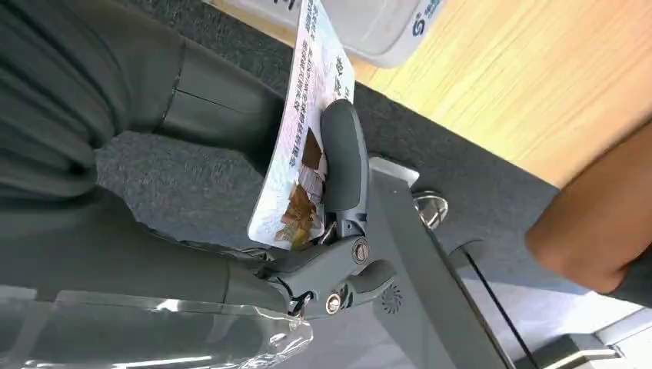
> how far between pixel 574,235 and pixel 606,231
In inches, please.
1.4 inches.
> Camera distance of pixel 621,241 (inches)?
16.8 inches.
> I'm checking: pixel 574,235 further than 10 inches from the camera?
Yes.
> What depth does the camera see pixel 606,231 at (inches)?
17.1 inches.
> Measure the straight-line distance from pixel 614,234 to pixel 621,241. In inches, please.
0.4 inches.
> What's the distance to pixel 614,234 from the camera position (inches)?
16.9 inches.
